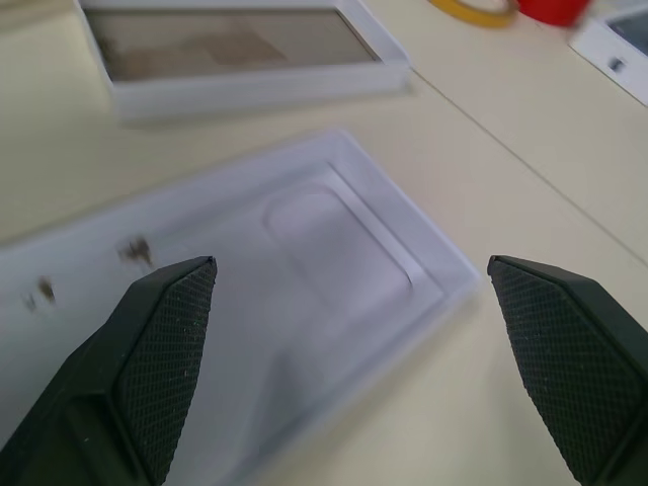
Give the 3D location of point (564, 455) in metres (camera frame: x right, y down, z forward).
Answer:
(0.045, 0.039, 0.072)

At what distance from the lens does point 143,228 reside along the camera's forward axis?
0.535ft

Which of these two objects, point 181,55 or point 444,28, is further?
point 444,28

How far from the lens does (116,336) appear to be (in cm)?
6.2

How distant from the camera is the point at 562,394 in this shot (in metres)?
0.073

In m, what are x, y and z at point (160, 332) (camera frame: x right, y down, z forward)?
(-0.027, 0.016, 0.068)

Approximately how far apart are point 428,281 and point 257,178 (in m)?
0.099

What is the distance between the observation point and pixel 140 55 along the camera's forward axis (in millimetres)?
225

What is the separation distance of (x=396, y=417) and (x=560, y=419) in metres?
0.093

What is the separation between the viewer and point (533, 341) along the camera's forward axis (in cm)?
8.2

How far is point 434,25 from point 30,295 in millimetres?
383

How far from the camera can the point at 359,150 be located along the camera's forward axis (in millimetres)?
218

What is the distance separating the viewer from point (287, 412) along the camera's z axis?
0.472 feet

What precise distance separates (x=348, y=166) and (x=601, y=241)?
184 millimetres

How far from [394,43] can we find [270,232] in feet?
0.670

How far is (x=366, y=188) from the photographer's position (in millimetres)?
217

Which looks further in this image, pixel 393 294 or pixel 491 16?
pixel 491 16

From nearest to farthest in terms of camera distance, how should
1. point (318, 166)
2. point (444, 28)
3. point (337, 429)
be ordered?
1. point (337, 429)
2. point (318, 166)
3. point (444, 28)

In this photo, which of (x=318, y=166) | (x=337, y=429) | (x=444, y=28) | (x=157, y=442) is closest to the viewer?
(x=157, y=442)

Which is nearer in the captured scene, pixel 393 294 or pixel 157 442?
pixel 157 442

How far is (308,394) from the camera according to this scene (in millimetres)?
151

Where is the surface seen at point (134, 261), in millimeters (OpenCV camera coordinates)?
(-72, 7, 154)
